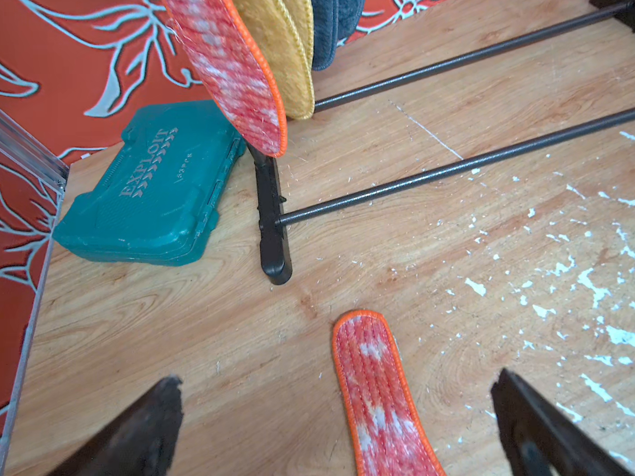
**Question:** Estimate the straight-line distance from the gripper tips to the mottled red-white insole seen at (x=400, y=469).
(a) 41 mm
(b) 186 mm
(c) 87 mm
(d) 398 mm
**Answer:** b

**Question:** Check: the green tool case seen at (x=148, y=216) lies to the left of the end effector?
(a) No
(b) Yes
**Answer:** b

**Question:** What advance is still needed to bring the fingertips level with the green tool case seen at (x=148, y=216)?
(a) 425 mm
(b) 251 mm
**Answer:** b

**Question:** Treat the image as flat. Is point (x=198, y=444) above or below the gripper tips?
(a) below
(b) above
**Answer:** a

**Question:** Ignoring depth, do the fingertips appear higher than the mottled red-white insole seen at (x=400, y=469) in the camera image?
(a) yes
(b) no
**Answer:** a

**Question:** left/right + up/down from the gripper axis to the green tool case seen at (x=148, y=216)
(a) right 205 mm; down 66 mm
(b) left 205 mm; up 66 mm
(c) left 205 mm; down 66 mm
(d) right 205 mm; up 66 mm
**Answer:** c

